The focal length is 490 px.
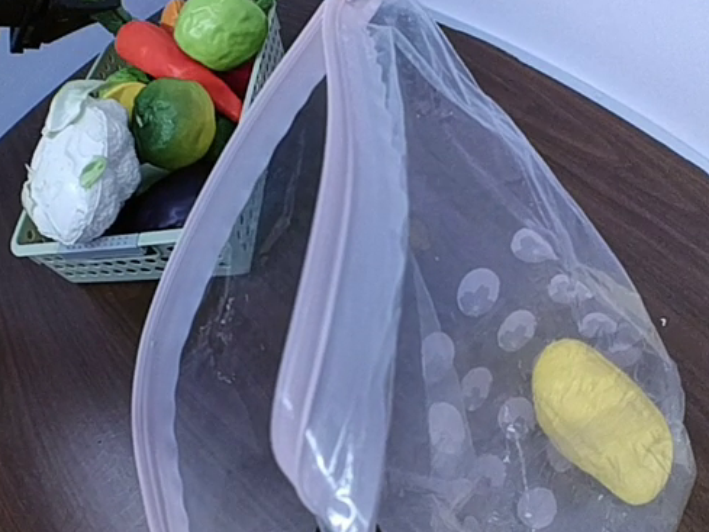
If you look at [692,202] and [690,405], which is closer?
[690,405]

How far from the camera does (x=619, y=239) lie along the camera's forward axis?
13.80 inches

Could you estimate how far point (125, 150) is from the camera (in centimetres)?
32.1

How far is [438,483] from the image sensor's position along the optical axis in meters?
0.286

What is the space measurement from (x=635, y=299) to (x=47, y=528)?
19.75 inches

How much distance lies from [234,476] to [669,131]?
1.611ft

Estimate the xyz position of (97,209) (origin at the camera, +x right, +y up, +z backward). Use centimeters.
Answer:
(-17.4, 3.9, -30.2)

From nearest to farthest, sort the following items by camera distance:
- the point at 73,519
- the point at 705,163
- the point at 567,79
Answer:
1. the point at 73,519
2. the point at 705,163
3. the point at 567,79

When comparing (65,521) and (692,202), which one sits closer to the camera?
(65,521)

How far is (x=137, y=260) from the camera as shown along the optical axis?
36.6cm

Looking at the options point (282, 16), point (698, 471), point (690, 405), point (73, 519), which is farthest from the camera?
point (282, 16)

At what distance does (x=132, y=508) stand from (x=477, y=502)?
24.9 cm

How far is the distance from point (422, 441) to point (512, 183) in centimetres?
22.0

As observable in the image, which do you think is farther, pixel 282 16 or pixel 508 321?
pixel 282 16

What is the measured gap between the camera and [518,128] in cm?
41.7

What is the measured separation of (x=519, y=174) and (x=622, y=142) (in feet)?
0.368

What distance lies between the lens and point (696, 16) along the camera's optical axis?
0.301 metres

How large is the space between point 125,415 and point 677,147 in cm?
54.3

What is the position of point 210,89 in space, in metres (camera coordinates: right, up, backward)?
(-0.116, 0.145, -0.373)

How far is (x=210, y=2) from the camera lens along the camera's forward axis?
0.357m

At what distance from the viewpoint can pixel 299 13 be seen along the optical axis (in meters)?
0.566

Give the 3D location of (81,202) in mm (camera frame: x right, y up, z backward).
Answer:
(-183, 44, -294)

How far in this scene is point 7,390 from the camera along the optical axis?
14.88 inches
